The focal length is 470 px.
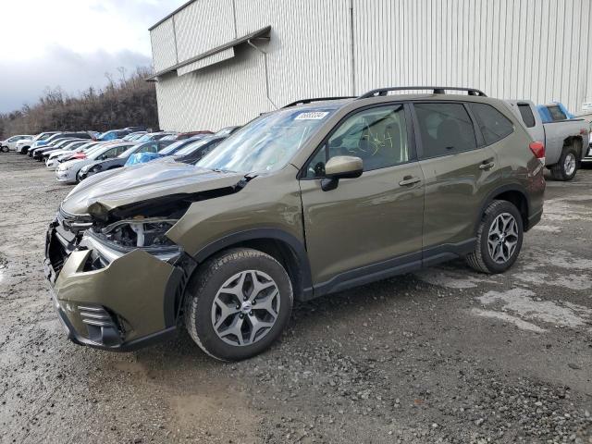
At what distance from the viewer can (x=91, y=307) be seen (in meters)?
2.79

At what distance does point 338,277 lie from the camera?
358cm

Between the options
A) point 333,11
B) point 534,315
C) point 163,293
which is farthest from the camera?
point 333,11

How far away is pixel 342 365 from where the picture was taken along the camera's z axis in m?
3.17

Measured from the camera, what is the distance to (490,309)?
3979 millimetres

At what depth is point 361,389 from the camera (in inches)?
113

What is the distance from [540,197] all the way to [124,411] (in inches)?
174

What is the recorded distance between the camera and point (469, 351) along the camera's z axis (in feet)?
10.8

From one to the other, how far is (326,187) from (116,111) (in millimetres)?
69015

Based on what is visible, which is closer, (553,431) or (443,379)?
(553,431)

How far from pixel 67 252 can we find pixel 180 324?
94 centimetres

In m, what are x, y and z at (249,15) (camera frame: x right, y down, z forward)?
(-2.49, -11.03, 24.92)

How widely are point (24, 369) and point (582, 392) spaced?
3670 millimetres

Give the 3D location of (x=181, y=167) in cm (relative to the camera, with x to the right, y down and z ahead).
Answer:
(-99, -47, 404)

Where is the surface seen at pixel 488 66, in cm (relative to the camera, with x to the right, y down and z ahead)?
(608, -492, 1474)

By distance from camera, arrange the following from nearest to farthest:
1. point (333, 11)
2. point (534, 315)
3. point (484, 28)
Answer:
1. point (534, 315)
2. point (484, 28)
3. point (333, 11)

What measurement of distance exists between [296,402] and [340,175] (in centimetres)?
155

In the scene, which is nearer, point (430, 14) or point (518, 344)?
point (518, 344)

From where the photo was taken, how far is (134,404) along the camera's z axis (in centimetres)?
283

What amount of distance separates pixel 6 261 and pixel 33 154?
32.7m

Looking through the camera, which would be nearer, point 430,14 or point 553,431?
point 553,431

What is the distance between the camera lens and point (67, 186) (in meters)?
16.5

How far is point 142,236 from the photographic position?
3025 mm
